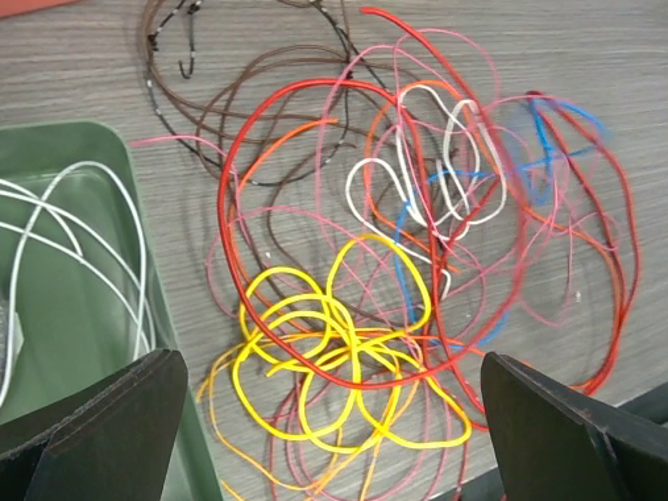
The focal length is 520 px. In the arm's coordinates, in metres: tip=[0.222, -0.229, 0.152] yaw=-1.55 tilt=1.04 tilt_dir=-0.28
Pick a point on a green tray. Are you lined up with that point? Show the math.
Green tray: at (77, 327)
Where the gripper would land if lowered vertically: (217, 359)
Offset right in the picture ≈ -0.066 m
Offset up in the picture ≈ 0.014 m
Picture right, in the arm's axes = (cos(yaw), sin(yaw)) = (cos(-1.55), sin(-1.55)) = (0.021, -1.000)
Picture up, in the arm's axes = (-sin(yaw), cos(yaw)) = (1.000, 0.021)
Move = offset right * picture right + offset up * picture up = -0.066 * (0.021, -1.000) + 0.014 * (1.000, 0.021) = (0.013, 0.066) m
New position = tip + move = (0.222, -0.229) + (0.013, 0.066) = (0.235, -0.163) m
Length of the move = sqrt(0.013^2 + 0.066^2) = 0.067 m
Lined up (within 0.02 m)? 0.067 >= 0.02, so no
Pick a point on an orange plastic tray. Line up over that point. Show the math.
Orange plastic tray: at (16, 3)
Where the gripper would land if lowered vertically: (217, 359)
Offset right in the picture ≈ -0.096 m
Offset up in the picture ≈ 0.156 m
Picture right, in the arm's axes = (cos(yaw), sin(yaw)) = (cos(-1.55), sin(-1.55)) = (0.021, -1.000)
Picture up, in the arm's axes = (-sin(yaw), cos(yaw)) = (1.000, 0.021)
Move = offset right * picture right + offset up * picture up = -0.096 * (0.021, -1.000) + 0.156 * (1.000, 0.021) = (0.154, 0.099) m
New position = tip + move = (0.222, -0.229) + (0.154, 0.099) = (0.376, -0.130) m
Length of the move = sqrt(0.154^2 + 0.099^2) = 0.183 m
Lined up before moving (within 0.02 m)? 0.183 >= 0.02, so no
